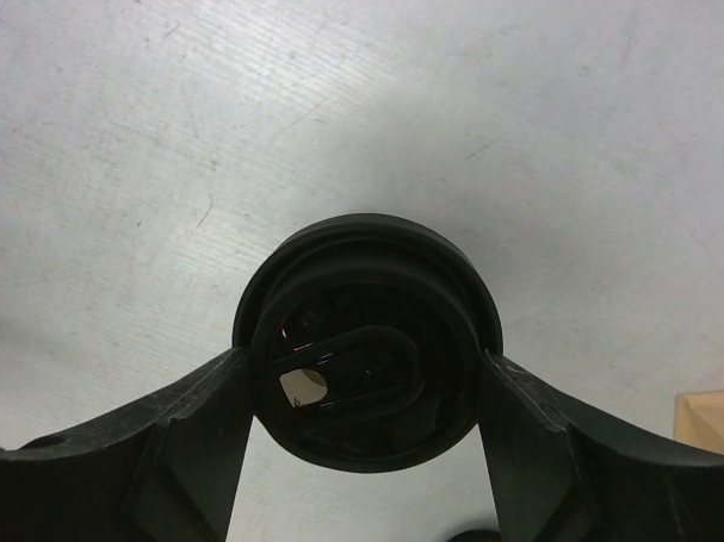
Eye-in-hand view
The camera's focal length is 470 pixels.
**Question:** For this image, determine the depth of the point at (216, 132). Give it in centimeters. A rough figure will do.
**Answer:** approx. 24 cm

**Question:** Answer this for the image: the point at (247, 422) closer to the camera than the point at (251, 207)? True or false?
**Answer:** true

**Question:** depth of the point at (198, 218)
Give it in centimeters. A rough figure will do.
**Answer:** approx. 25 cm

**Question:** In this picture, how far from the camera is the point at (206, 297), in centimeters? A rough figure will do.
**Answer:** approx. 26 cm

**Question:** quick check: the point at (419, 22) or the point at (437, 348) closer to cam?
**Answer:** the point at (437, 348)

